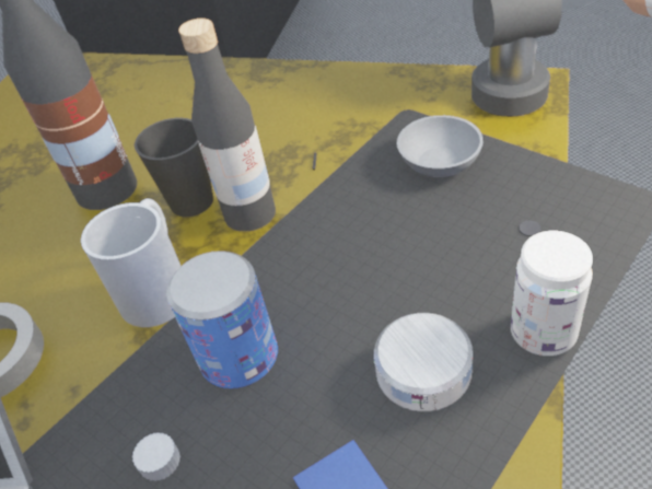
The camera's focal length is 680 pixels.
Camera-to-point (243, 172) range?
Its depth is about 70.5 cm.
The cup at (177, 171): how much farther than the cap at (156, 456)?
Around 17.2 cm deeper.
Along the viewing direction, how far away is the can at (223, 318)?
Close to 54.5 cm.
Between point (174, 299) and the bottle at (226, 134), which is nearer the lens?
Point (174, 299), by the look of it.
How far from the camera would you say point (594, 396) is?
Maybe 134.7 cm.
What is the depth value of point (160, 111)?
The camera is 95.7 cm from point (160, 111).
